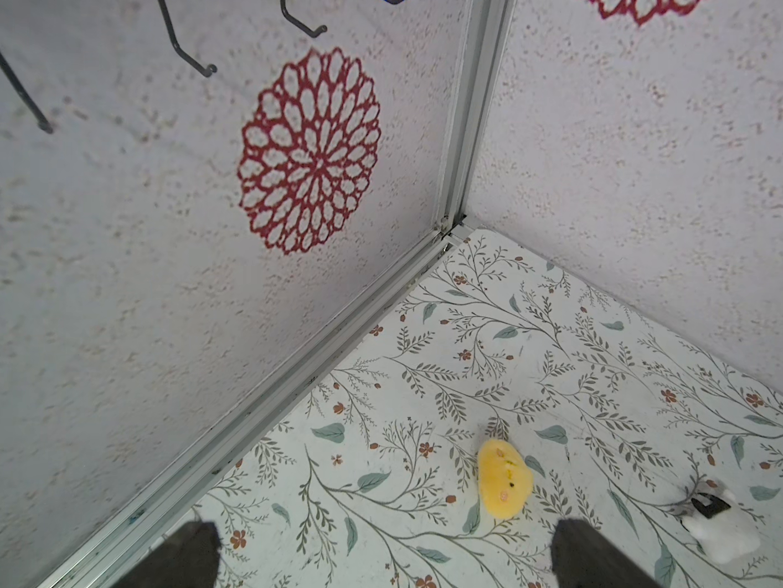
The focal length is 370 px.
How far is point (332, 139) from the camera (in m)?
0.343
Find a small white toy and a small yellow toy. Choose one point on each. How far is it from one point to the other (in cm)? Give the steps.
Small white toy: pixel (717, 522), depth ≈ 31.3 cm
Small yellow toy: pixel (506, 479), depth ≈ 32.2 cm
Difference across the image ≈ 17.8 cm
Depth difference = 32.2 - 31.3 = 0.9 cm
Total distance = √(difference across the image² + depth difference²) = √(17.8² + 0.9²) = 17.8 cm
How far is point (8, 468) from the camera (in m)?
0.260
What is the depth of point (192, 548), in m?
0.082
